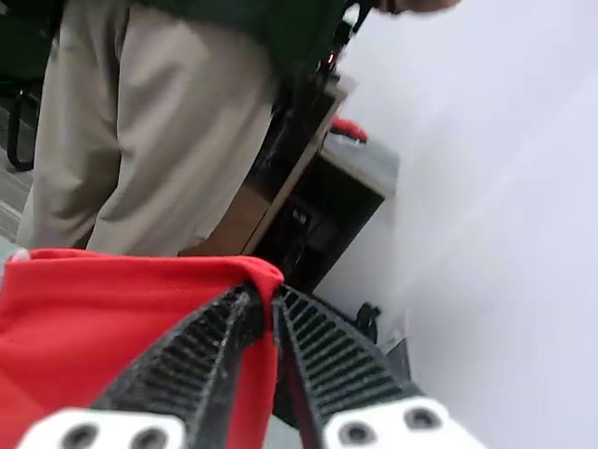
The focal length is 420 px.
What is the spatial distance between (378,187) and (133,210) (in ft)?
2.350

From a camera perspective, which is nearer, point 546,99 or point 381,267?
point 546,99

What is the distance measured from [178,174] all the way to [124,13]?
21.4 cm

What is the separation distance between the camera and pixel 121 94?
57.6 centimetres

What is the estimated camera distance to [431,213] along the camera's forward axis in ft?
5.179

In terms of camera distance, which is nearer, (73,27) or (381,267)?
(73,27)

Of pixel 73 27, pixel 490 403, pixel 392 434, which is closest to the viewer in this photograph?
pixel 392 434

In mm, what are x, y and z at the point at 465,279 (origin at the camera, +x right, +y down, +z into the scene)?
(541, 190, 1343)

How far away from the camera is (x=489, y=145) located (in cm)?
147.0

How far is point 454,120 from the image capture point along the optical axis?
1.459 meters

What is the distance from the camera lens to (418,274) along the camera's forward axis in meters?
1.657

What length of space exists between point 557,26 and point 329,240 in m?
0.980

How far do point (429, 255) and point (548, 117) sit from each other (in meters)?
0.617

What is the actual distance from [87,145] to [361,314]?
132.7 cm

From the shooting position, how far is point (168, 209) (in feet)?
2.044

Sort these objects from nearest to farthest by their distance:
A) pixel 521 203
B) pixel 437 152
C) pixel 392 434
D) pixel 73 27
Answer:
pixel 392 434, pixel 73 27, pixel 521 203, pixel 437 152

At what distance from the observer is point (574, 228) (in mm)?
1059

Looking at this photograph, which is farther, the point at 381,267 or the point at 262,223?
the point at 381,267

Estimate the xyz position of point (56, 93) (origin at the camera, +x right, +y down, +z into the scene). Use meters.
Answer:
(-0.330, -0.175, 0.592)

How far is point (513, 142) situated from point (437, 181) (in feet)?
0.895

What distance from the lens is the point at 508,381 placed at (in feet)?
3.212

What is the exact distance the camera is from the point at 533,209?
4.051 feet

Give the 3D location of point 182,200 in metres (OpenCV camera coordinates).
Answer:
(-0.164, -0.027, 0.625)
